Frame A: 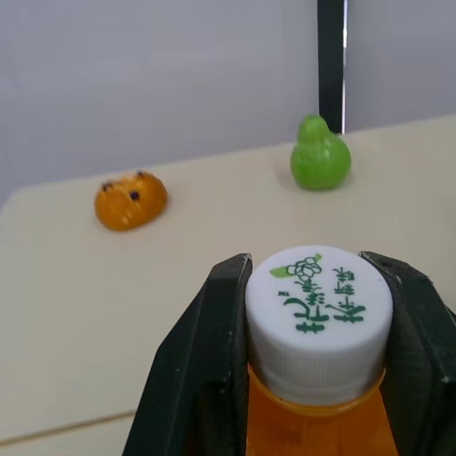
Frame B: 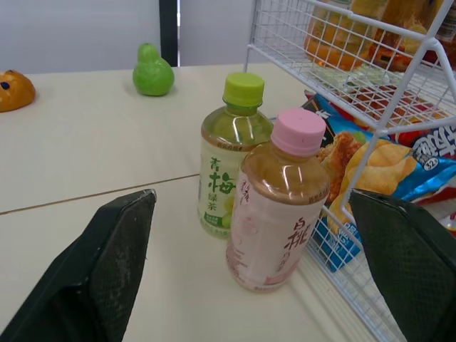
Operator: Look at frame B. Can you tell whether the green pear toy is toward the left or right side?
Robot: left
